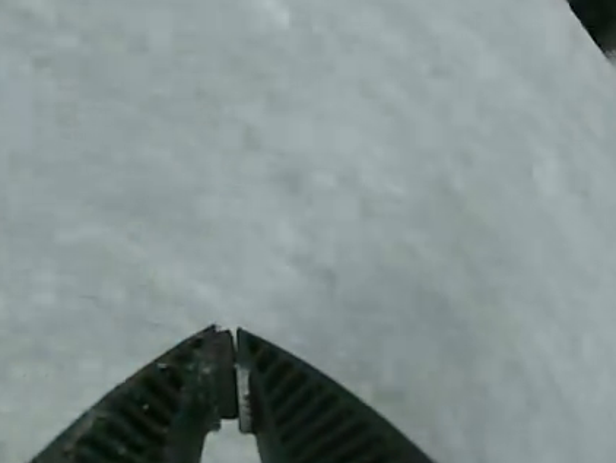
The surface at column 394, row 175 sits 9.9 inches from the camera.
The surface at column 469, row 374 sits 10.7 inches from the camera.
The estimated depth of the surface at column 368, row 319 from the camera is 9.8 inches.
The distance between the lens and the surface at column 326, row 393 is 4.4 inches.
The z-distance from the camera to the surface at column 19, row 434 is 7.6 inches.
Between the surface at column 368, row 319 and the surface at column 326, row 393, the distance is 5.5 inches.
